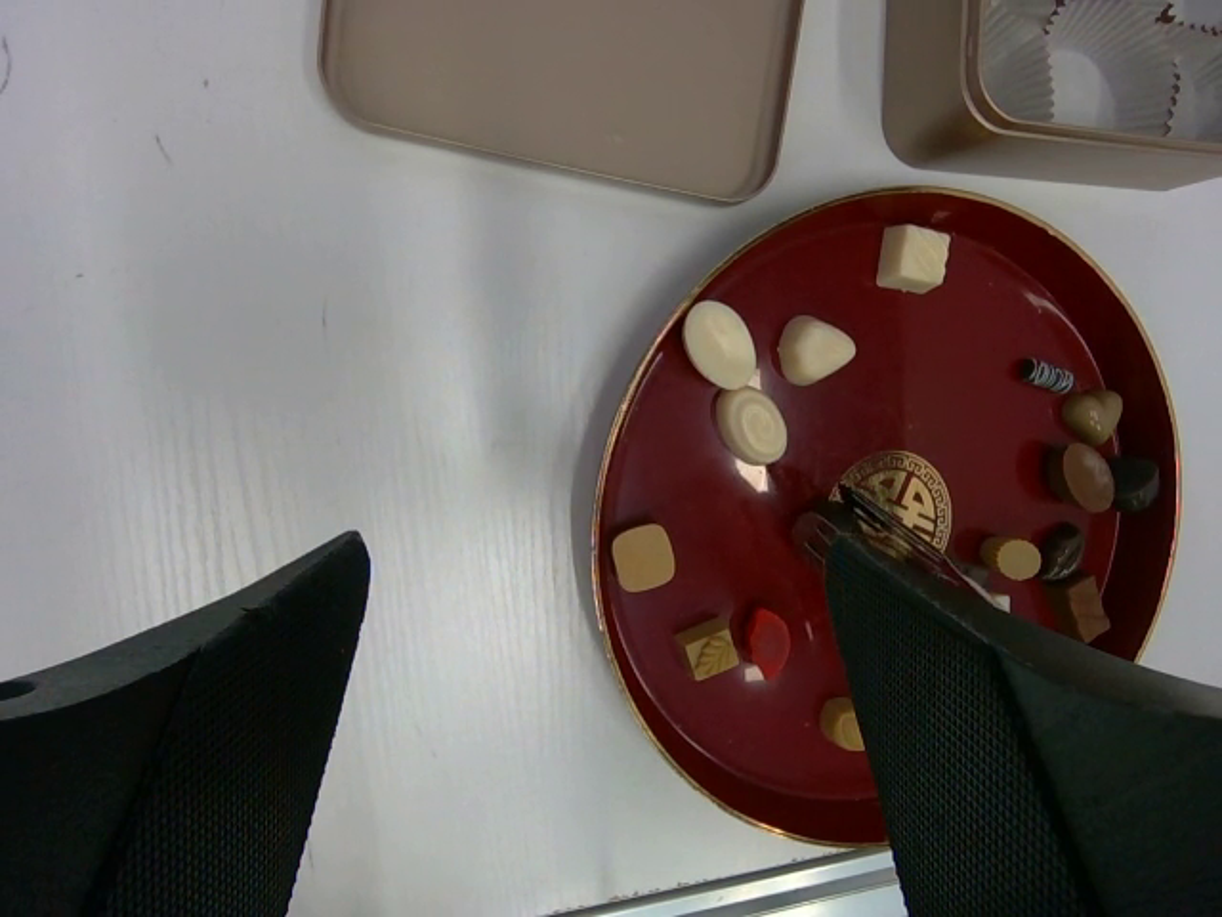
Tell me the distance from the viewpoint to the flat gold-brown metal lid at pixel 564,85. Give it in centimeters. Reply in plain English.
Along the camera's viewing axis, the flat gold-brown metal lid at pixel 564,85 is 30.1 cm out.
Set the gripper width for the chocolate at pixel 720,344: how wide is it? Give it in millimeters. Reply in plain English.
For the chocolate at pixel 720,344, the width is 29 mm.
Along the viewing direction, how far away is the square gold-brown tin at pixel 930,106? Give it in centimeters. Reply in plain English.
In camera coordinates, the square gold-brown tin at pixel 930,106 has a depth of 30.7 cm.
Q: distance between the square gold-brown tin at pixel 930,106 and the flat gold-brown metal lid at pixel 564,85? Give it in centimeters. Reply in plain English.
distance from the square gold-brown tin at pixel 930,106 to the flat gold-brown metal lid at pixel 564,85 is roughly 15.1 cm
